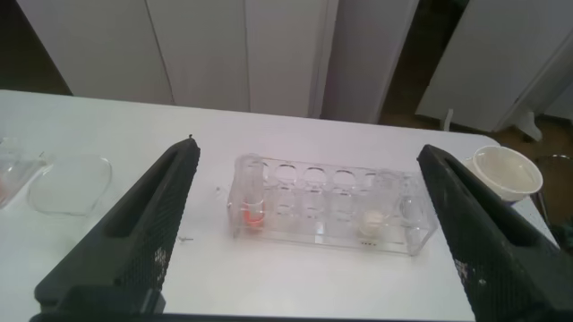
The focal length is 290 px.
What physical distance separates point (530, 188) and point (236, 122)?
0.424 meters

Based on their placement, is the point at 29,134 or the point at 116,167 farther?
the point at 29,134

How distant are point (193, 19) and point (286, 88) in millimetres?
451

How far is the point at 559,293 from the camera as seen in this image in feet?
0.207

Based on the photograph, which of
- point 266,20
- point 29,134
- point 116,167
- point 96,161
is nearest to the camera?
point 96,161

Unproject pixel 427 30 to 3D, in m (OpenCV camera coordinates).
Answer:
(1.137, -1.059, 2.289)

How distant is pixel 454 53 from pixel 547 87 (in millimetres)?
529

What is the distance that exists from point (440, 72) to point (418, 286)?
4.357ft

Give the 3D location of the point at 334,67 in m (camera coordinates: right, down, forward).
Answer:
(0.196, -0.379, 1.140)

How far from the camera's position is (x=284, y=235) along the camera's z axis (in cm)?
37.7

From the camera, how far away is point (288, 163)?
1.220 feet

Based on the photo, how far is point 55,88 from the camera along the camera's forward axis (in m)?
1.785

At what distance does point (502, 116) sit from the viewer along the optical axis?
4.645 ft

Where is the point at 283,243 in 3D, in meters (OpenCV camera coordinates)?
(-0.001, 0.101, 0.370)

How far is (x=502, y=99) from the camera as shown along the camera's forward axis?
1364 mm

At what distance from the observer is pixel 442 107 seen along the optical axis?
1.507 metres

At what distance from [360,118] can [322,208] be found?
0.978 meters

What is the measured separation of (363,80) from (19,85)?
2.056 m

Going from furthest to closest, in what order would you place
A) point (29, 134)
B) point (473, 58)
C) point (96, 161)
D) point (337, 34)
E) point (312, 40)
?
point (473, 58), point (337, 34), point (312, 40), point (29, 134), point (96, 161)

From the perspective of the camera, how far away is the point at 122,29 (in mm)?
1151

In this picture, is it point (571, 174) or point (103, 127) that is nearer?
point (103, 127)

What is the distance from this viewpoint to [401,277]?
349 mm

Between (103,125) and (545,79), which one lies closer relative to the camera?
(103,125)
